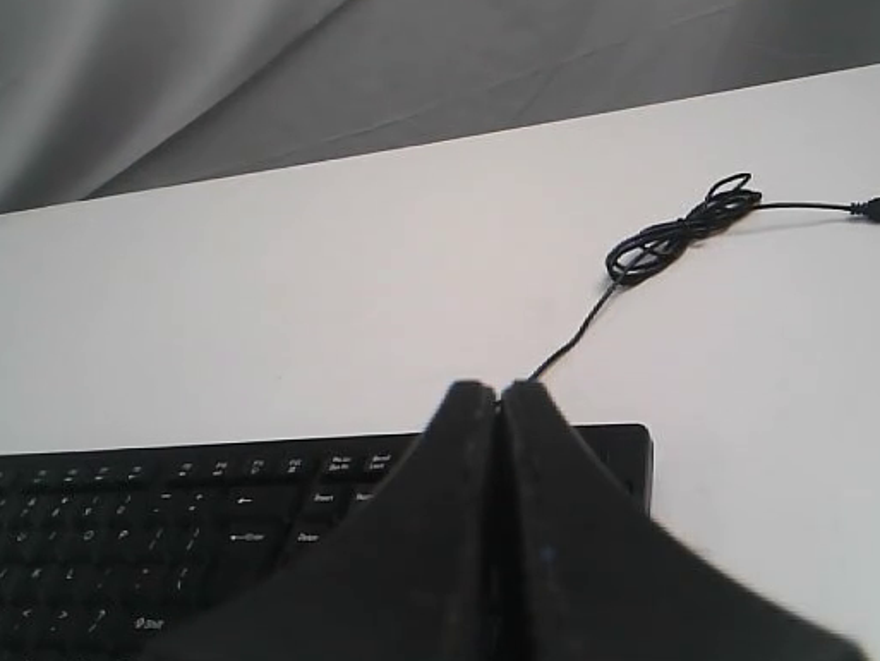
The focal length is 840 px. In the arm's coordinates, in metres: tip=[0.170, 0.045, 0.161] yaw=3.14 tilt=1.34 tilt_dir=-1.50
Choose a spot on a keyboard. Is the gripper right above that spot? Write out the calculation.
Keyboard: pixel (78, 553)
Going straight down, the gripper lands: below the image
Offset right in the image ~ -0.230 m
Offset up in the image ~ 0.155 m
Image right, in the arm's axes = (cos(yaw), sin(yaw)) = (cos(3.14), sin(3.14)) = (-1.000, 0.002)
Image up, in the arm's axes = (-sin(yaw), cos(yaw)) = (-0.002, -1.000)
Move = offset right * image right + offset up * image up = -0.230 * (-1.000, 0.002) + 0.155 * (-0.002, -1.000) = (0.230, -0.155) m
New position = tip + move = (0.170, 0.045) + (0.230, -0.155) = (0.400, -0.110) m
Distance to move = sqrt(0.230**2 + (-0.155)**2) = 0.277 m
Lined up (within 0.02 m)? 0.277 >= 0.02, so no
